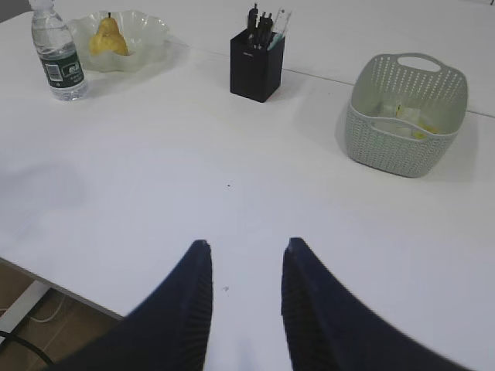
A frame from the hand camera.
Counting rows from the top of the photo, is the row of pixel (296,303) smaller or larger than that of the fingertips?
larger

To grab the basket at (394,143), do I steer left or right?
right

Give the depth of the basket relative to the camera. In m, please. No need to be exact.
about 0.51 meters

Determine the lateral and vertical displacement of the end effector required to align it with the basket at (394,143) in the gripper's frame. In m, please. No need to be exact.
right by 0.21 meters; down by 0.11 meters

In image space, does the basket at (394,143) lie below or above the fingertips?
above

